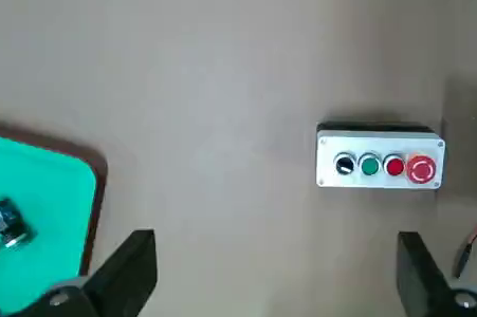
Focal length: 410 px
The sideways correction needed to align the end effector with the control box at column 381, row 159 is 0.109 meters right.
Along where the gripper points, the separation between its tips and the control box is 0.389 meters.
